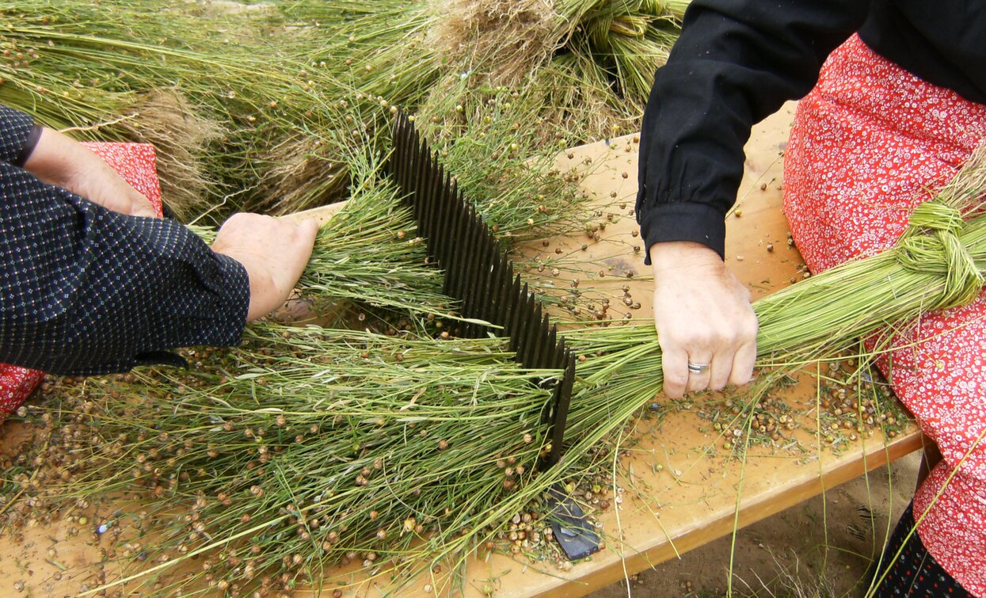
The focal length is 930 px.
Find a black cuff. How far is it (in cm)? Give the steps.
Pixel: (683, 225)
Endpoints: (640, 223), (725, 227)
Apparent span = sqrt((725 - 640)^2 + (227 - 223)^2) = 85 px
True span: about 6.9 cm
Distance from the camera = focal length * true span / apparent span = 930 * 6.9 / 85 = 75.5 cm
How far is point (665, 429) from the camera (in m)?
0.841
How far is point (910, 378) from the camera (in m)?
0.823
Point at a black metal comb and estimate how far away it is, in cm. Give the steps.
Pixel: (491, 299)
Endpoints: (401, 113), (598, 548)
Apparent span = sqrt((598 - 401)^2 + (548 - 113)^2) = 478 px
True span: about 43.1 cm
Distance from the camera = focal length * true span / apparent span = 930 * 43.1 / 478 = 83.9 cm
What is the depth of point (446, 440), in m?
0.741
